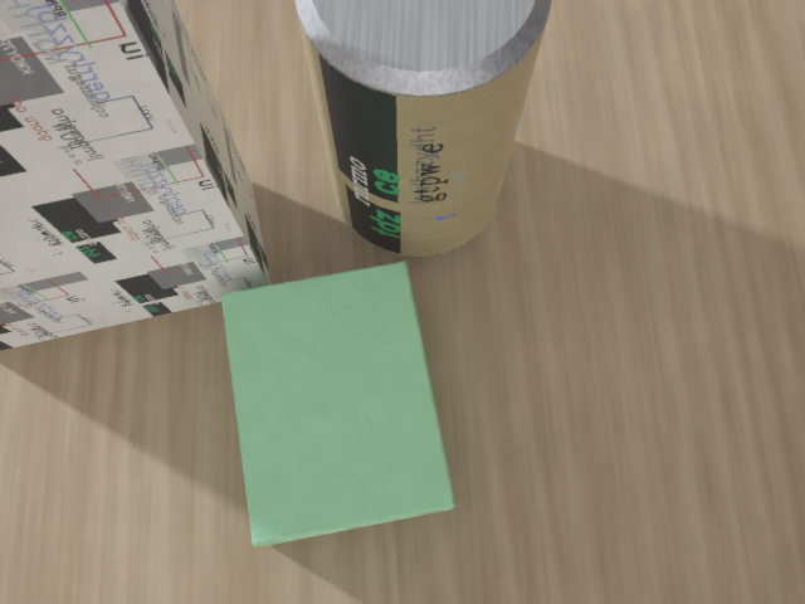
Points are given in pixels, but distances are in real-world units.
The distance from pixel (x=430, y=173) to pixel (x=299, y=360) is 8 cm.
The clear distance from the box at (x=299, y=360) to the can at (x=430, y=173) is 1 cm.
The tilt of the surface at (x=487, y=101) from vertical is 0°.
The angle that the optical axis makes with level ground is 73°.
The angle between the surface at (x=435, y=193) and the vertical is 0°.
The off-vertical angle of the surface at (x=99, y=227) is 0°.
